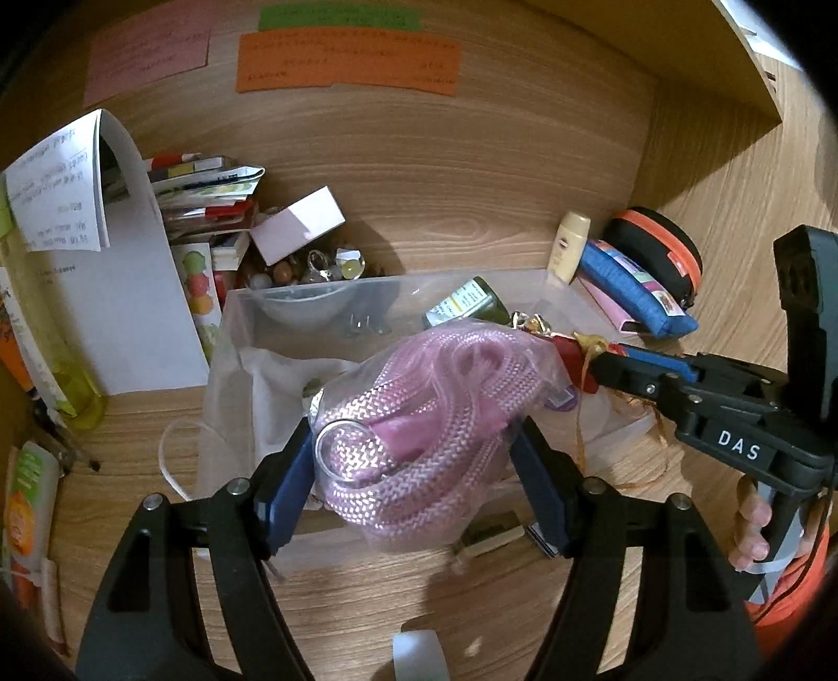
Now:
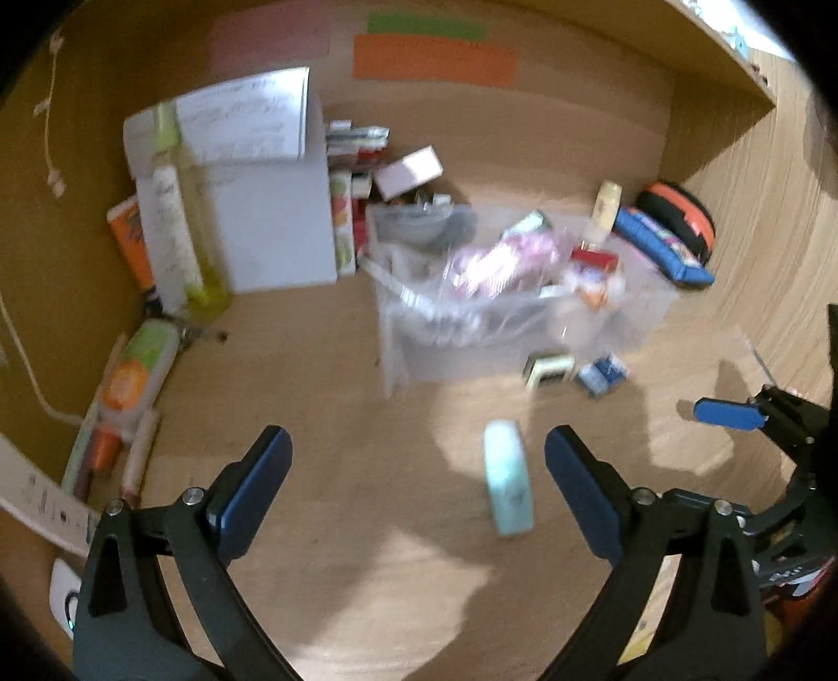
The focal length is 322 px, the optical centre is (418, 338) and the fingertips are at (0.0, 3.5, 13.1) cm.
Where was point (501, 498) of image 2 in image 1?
out of view
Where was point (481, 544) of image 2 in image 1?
out of view
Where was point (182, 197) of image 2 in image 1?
[20, 303]
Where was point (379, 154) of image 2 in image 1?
[246, 206]
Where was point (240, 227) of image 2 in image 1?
[97, 321]
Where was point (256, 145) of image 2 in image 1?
[66, 229]
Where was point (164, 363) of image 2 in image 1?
[47, 497]
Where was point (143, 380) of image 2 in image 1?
[32, 519]
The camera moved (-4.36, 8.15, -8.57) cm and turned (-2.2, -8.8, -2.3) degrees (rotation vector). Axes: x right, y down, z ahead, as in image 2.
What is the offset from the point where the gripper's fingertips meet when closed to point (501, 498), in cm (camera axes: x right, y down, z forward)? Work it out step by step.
In image 1: out of view, so can't triangulate
Depth by eye ≈ 15.9 cm
Right of the camera ≈ 4.6 cm
Down from the camera ≈ 8.9 cm
From the fingertips = (right, down, depth) - fingertips = (4.6, 8.9, 15.9) - (0.0, 3.5, 13.1) = (4.6, 5.4, 2.8) cm
If I closed now, would that point be between the fingertips? no
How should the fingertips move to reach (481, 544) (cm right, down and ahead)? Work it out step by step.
In image 1: out of view, so can't triangulate
Depth by eye ≈ 14.9 cm
Right of the camera ≈ 3.4 cm
Down from the camera ≈ 11.3 cm
From the fingertips = (right, down, depth) - fingertips = (3.4, 11.3, 14.9) - (0.0, 3.5, 13.1) = (3.4, 7.8, 1.8) cm
If I closed now, would that point be between the fingertips? no
